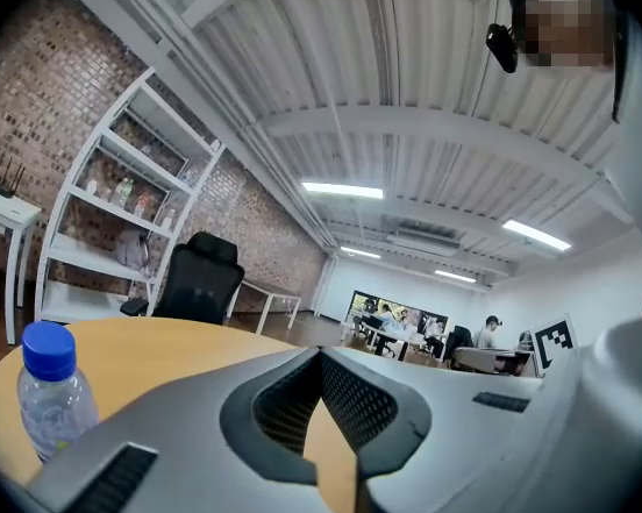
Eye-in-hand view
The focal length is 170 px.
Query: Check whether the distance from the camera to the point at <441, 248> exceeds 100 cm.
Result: yes
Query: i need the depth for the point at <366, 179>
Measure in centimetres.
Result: I'd estimate 288.4 cm.
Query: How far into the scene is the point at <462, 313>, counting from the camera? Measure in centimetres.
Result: 445.3 cm.
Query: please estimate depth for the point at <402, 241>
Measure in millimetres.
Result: Depth: 3957 mm.
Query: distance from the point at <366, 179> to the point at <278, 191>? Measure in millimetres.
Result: roughly 1764 mm
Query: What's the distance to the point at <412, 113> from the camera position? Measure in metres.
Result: Maybe 1.363 m.
